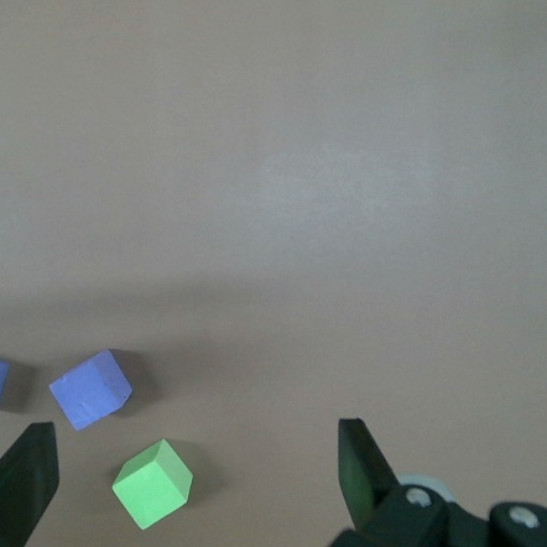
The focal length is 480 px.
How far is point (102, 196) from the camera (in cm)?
57.1
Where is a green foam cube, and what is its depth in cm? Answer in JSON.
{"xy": [152, 482], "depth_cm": 51.8}
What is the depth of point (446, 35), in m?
0.541
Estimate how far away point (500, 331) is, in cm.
55.0
